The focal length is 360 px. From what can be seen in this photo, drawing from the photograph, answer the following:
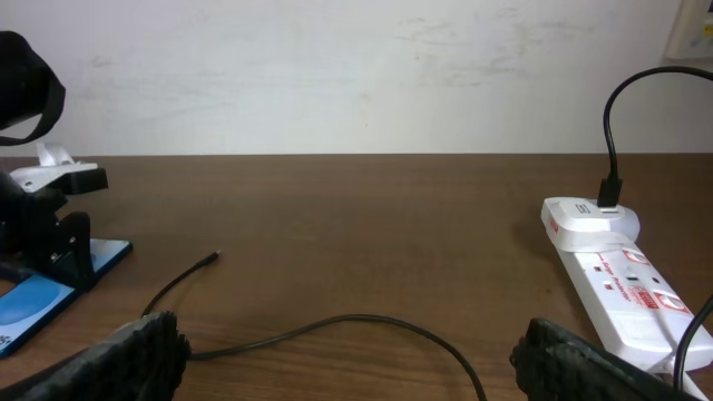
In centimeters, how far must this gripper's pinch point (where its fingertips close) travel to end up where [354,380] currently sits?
19.9

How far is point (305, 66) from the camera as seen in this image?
0.579m

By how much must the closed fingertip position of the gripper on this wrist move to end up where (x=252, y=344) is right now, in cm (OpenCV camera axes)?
(-8.4, 8.6, 20.5)

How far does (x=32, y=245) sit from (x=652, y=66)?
30.37 inches

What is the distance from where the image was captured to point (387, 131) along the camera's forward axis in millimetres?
617

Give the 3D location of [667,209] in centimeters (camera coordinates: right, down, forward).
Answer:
(37.8, 1.3, 43.0)

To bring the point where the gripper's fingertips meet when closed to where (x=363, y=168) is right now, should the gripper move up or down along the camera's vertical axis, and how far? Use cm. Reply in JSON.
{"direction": "up", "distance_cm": 8.4}

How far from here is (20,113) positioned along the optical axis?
296 millimetres

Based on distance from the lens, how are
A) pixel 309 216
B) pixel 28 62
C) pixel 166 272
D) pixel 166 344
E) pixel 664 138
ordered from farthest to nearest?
1. pixel 664 138
2. pixel 309 216
3. pixel 166 272
4. pixel 28 62
5. pixel 166 344

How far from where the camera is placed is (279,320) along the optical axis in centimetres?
32.2

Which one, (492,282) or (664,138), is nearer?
(492,282)

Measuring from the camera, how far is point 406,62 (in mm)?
557

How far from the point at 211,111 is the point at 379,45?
31.7 centimetres

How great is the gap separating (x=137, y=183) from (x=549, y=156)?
68.0 centimetres

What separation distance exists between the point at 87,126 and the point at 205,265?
19.85 inches

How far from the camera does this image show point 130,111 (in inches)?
26.03

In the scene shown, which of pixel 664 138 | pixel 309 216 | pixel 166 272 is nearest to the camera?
pixel 166 272

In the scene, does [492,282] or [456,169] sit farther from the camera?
[456,169]

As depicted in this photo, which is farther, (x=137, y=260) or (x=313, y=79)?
(x=313, y=79)

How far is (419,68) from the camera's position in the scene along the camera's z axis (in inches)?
21.99

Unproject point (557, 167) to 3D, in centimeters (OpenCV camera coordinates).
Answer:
(31.1, -4.8, 54.7)

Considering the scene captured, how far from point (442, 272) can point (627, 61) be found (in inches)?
17.16

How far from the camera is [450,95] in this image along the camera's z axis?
57.3cm

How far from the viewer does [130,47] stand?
0.601 m

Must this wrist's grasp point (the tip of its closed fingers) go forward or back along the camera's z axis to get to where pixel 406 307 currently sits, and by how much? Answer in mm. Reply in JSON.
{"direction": "forward", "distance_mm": 229}

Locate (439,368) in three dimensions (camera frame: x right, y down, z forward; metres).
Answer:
(0.065, 0.127, 0.270)

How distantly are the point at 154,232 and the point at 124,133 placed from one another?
1.096 ft
